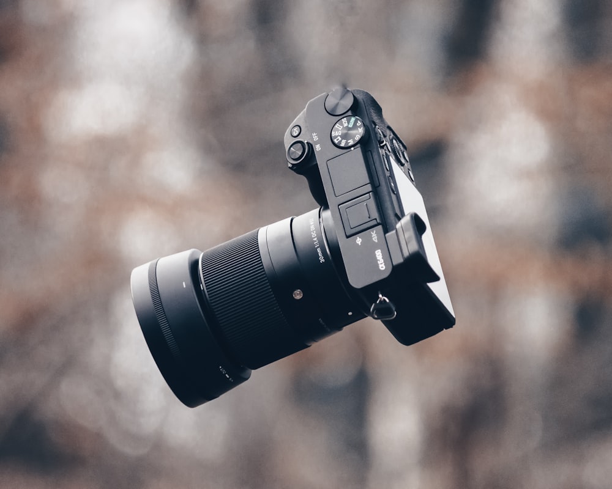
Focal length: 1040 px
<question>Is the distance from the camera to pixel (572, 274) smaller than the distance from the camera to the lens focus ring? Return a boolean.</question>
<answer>False</answer>
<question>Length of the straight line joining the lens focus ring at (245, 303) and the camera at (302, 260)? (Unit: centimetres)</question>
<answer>Around 3.6 cm</answer>
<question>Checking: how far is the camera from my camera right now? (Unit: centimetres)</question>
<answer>Around 49.3 cm</answer>
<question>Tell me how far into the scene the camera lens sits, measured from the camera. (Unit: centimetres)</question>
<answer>Around 50.6 cm</answer>
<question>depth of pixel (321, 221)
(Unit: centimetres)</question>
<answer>Around 49.2 cm</answer>
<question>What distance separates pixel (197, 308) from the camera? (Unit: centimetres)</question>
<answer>Around 50.6 cm</answer>
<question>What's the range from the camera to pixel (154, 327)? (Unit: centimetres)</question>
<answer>Around 50.7 cm</answer>
